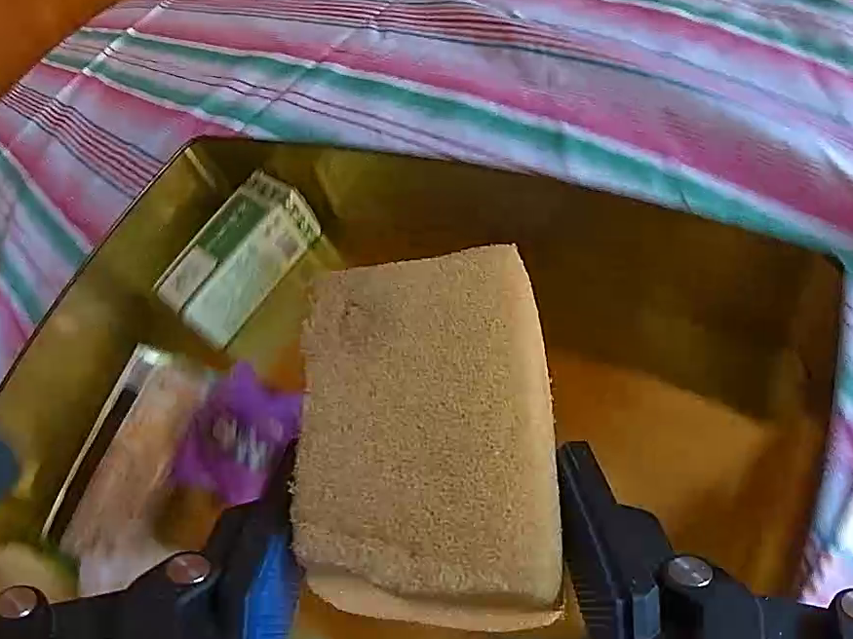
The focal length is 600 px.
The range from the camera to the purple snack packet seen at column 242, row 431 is 183 millimeters.
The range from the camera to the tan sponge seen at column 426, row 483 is 89 millimeters.
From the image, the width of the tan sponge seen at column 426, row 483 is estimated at 42 millimeters.
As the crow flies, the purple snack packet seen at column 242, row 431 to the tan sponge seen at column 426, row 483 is 113 millimeters.
